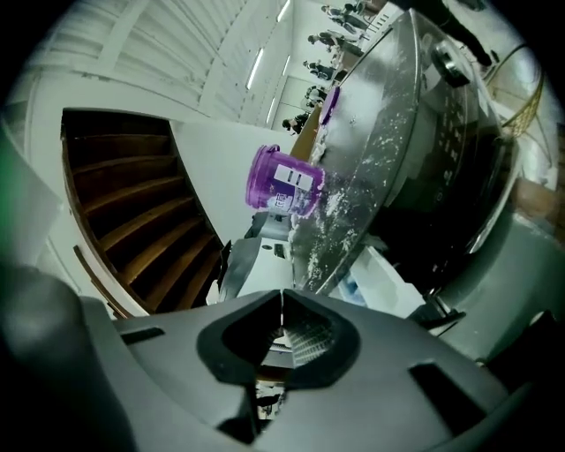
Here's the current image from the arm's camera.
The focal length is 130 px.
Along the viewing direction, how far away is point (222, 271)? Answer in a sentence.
In this image, the depth of point (222, 271) is roughly 59.8 centimetres.

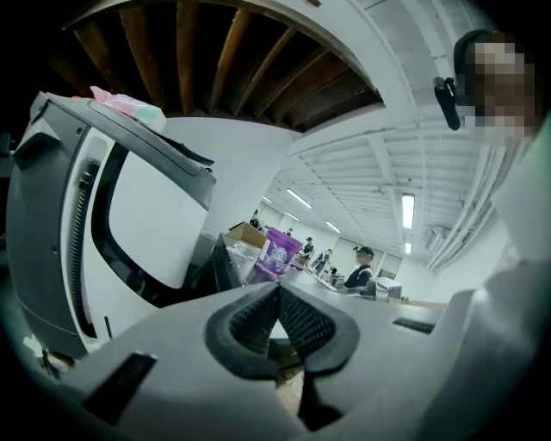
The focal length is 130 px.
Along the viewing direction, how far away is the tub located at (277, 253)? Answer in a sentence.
In this image, the depth of the tub located at (277, 253) is roughly 48.5 centimetres.

